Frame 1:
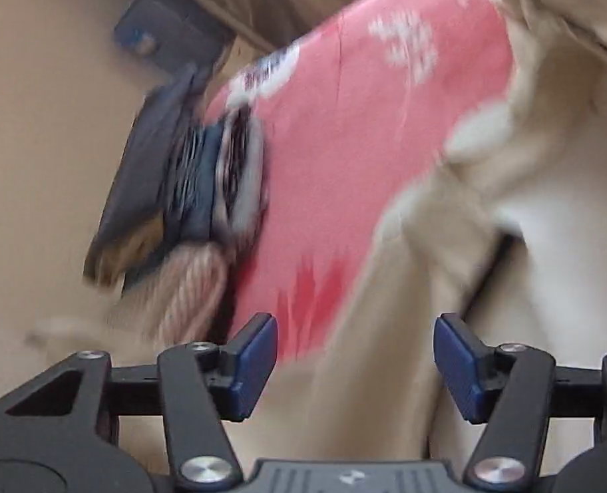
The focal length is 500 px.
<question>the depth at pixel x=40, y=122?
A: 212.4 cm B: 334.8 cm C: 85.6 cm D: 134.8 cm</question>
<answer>D</answer>
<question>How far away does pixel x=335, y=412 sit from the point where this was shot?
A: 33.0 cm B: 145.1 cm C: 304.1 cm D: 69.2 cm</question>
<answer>A</answer>
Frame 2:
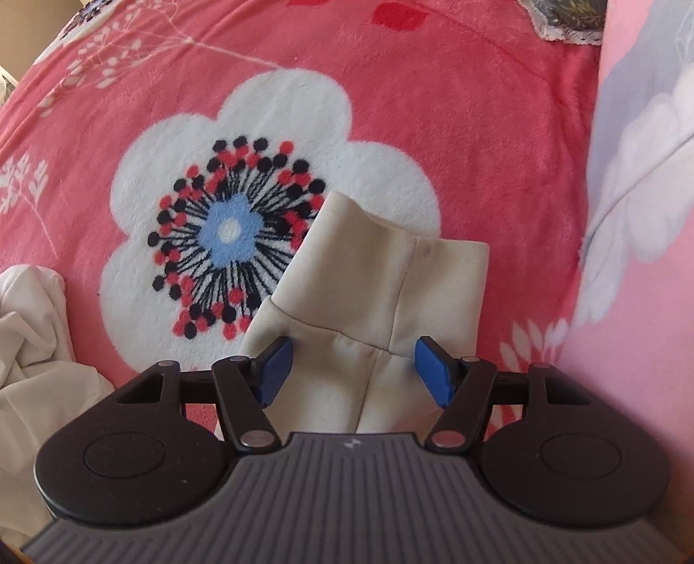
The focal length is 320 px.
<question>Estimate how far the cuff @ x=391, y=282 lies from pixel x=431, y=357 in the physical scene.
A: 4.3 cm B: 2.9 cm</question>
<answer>A</answer>
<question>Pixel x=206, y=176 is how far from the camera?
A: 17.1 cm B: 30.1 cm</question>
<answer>A</answer>
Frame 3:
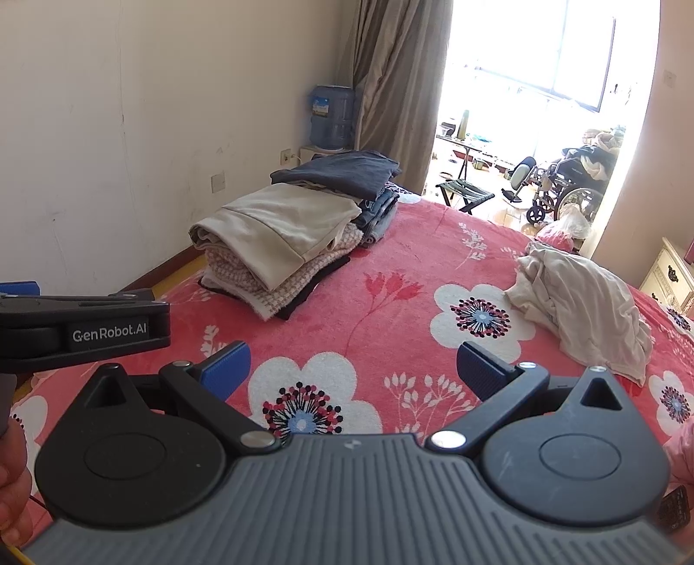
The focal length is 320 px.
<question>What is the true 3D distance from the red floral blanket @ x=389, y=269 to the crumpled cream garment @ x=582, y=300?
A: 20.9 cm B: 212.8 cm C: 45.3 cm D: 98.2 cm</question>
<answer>C</answer>
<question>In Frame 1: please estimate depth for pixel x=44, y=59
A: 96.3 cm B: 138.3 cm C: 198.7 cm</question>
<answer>B</answer>
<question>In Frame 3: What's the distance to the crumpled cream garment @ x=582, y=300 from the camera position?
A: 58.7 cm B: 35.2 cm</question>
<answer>A</answer>
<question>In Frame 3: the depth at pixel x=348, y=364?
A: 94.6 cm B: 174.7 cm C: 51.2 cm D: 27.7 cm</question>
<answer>C</answer>
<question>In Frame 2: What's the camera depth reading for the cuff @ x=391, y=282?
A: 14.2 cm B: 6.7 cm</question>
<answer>A</answer>
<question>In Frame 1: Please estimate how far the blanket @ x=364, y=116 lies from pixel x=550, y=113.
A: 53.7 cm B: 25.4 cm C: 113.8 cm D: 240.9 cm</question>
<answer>B</answer>
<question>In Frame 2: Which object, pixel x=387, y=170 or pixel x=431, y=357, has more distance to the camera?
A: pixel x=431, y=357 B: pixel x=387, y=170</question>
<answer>B</answer>
